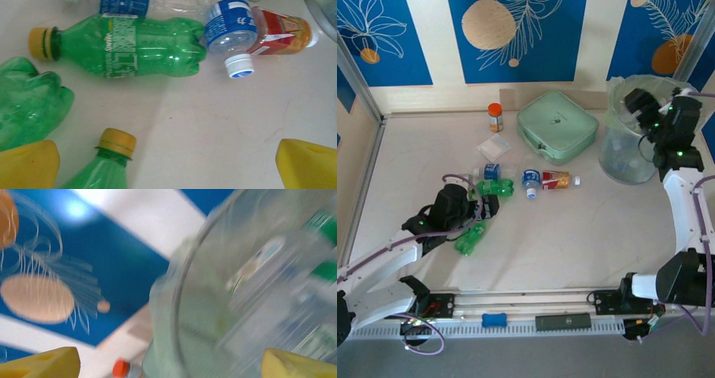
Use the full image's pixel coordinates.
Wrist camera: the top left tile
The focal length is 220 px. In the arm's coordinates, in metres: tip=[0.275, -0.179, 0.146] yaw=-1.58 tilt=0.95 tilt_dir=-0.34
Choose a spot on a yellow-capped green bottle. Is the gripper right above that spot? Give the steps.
Yellow-capped green bottle: pixel (102, 175)
Where the gripper would land: (120, 159)
Offset right in the image: about -0.013 m
Offset up in the image: about -0.012 m
Image right, in the arm's axes = (cos(yaw), sin(yaw)) = (cos(-1.58), sin(-1.58)) = (-0.009, -1.000)
Image up, in the arm's axes = (-sin(yaw), cos(yaw)) = (1.000, -0.009)
Move = offset right * image right + offset up * image up = -0.013 * (-0.009, -1.000) + (-0.012) * (1.000, -0.009) = (-0.012, 0.013) m
Target = tip + move = (0.275, -0.179) + (-0.012, 0.013) = (0.263, -0.166) m
Distance to move = sqrt((-0.012)^2 + 0.013^2) = 0.018 m
Lined up (within 0.02 m)? 0.018 < 0.02, so yes
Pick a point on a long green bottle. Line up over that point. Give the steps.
Long green bottle: pixel (135, 45)
Where the gripper would land: (120, 159)
Offset right in the image: about 0.002 m
Offset up in the image: about 0.090 m
Image right, in the arm's axes = (cos(yaw), sin(yaw)) = (cos(-1.58), sin(-1.58)) = (-0.009, -1.000)
Image up, in the arm's axes = (-sin(yaw), cos(yaw)) = (1.000, -0.009)
Move = offset right * image right + offset up * image up = 0.002 * (-0.009, -1.000) + 0.090 * (1.000, -0.009) = (0.090, -0.003) m
Target = tip + move = (0.275, -0.179) + (0.090, -0.003) = (0.365, -0.182) m
Distance to move = sqrt(0.090^2 + (-0.003)^2) = 0.090 m
Lined up to begin with (within 0.02 m)? 0.090 >= 0.02, so no
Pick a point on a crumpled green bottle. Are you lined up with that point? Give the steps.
Crumpled green bottle: pixel (19, 103)
Where the gripper would land: (120, 159)
Offset right in the image: about -0.074 m
Offset up in the image: about 0.033 m
Image right, in the arm's axes = (cos(yaw), sin(yaw)) = (cos(-1.58), sin(-1.58)) = (-0.009, -1.000)
Image up, in the arm's axes = (-sin(yaw), cos(yaw)) = (1.000, -0.009)
Move = offset right * image right + offset up * image up = -0.074 * (-0.009, -1.000) + 0.033 * (1.000, -0.009) = (0.034, 0.074) m
Target = tip + move = (0.275, -0.179) + (0.034, 0.074) = (0.309, -0.105) m
Distance to move = sqrt(0.034^2 + 0.074^2) = 0.081 m
Lined up (within 0.02 m)? 0.081 >= 0.02, so no
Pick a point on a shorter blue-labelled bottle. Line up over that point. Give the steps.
Shorter blue-labelled bottle: pixel (230, 29)
Where the gripper would land: (120, 159)
Offset right in the image: about 0.111 m
Offset up in the image: about 0.138 m
Image right, in the arm's axes = (cos(yaw), sin(yaw)) = (cos(-1.58), sin(-1.58)) = (-0.009, -1.000)
Image up, in the arm's axes = (-sin(yaw), cos(yaw)) = (1.000, -0.009)
Move = offset right * image right + offset up * image up = 0.111 * (-0.009, -1.000) + 0.138 * (1.000, -0.009) = (0.137, -0.112) m
Target = tip + move = (0.275, -0.179) + (0.137, -0.112) = (0.412, -0.291) m
Distance to move = sqrt(0.137^2 + (-0.112)^2) = 0.177 m
Lined up to begin with (within 0.02 m)? 0.177 >= 0.02, so no
